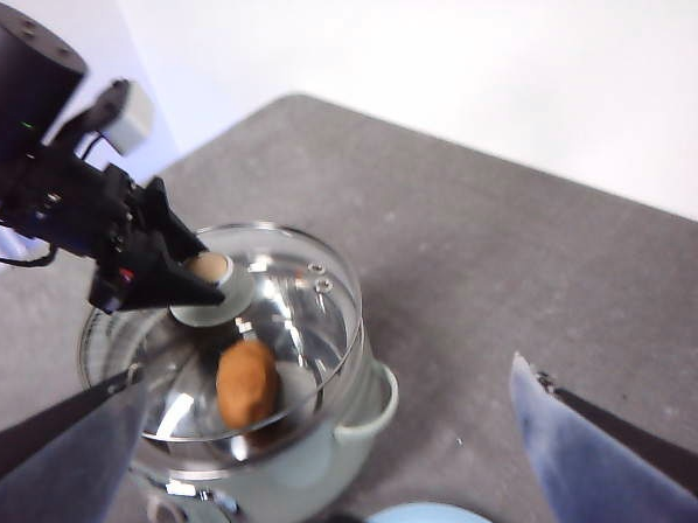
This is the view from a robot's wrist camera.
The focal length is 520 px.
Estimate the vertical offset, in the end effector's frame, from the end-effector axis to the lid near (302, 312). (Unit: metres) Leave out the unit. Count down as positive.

0.155

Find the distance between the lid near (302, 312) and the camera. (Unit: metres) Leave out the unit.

0.540

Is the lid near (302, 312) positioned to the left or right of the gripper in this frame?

left

